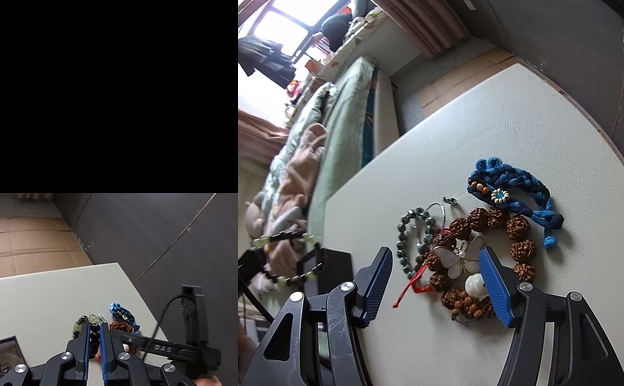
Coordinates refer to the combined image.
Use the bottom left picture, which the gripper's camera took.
Seen from the camera, the surface at x=113, y=238 lies at a depth of 89 centimetres.
A straight line from the surface at x=186, y=208 to the surface at x=194, y=369 would be 66 centimetres long.
The camera is separated from the surface at x=34, y=328 by 21 centimetres.
The surface at x=36, y=231 lies at roughly 95 centimetres from the camera.
